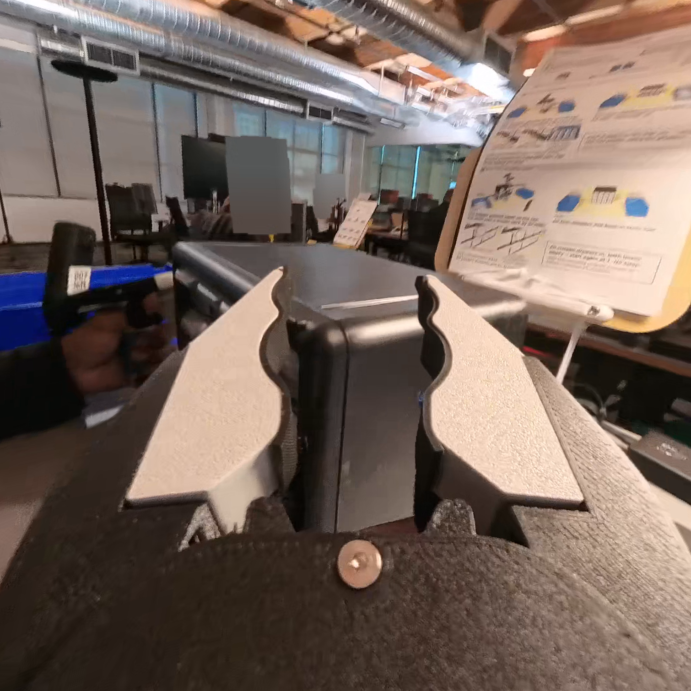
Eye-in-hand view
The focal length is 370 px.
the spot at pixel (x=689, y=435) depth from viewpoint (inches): 65.1
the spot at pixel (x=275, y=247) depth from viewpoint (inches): 13.8
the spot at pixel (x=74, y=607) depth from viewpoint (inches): 2.1
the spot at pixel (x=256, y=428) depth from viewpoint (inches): 3.0
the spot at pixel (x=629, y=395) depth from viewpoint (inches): 72.1
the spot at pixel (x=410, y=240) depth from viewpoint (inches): 168.7
